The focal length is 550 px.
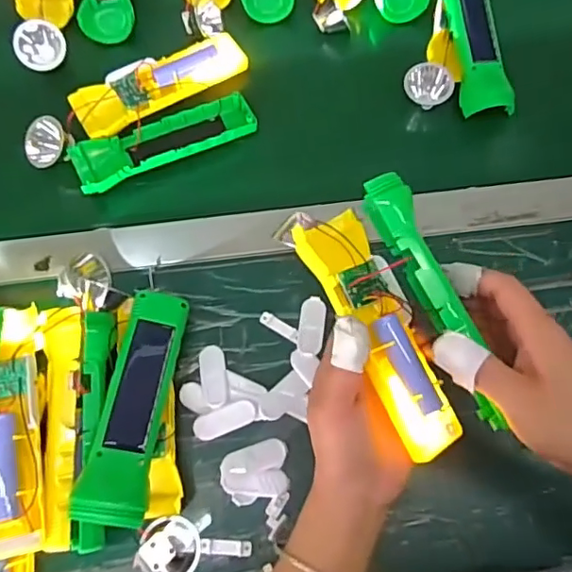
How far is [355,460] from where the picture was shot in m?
0.32

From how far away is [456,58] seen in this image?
0.51 meters

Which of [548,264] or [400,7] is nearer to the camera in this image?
[548,264]

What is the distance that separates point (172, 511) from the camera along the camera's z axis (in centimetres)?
38.4

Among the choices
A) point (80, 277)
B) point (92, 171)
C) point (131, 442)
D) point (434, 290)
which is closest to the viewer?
point (434, 290)

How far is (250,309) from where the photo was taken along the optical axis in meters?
0.45

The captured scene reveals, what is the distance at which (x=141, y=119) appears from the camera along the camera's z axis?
0.50 metres

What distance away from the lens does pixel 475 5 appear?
509 mm

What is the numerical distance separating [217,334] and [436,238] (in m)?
0.20

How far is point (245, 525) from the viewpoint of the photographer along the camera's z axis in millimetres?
399

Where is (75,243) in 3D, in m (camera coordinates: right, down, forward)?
(-0.180, -0.036, 0.479)

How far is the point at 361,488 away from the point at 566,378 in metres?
0.13

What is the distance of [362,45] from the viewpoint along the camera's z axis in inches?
22.01

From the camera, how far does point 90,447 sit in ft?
1.24

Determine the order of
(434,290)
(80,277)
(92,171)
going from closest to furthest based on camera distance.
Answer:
1. (434,290)
2. (80,277)
3. (92,171)

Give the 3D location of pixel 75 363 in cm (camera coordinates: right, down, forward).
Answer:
(-15.2, 5.6, 40.3)

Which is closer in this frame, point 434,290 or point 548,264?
point 434,290

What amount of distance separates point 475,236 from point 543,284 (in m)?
0.07

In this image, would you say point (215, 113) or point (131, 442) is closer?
point (131, 442)

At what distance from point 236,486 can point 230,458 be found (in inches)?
0.81

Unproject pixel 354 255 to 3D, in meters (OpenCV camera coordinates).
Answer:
(0.045, -0.020, 0.352)

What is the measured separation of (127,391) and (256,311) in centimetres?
11.9

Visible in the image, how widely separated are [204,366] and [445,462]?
20.6 centimetres
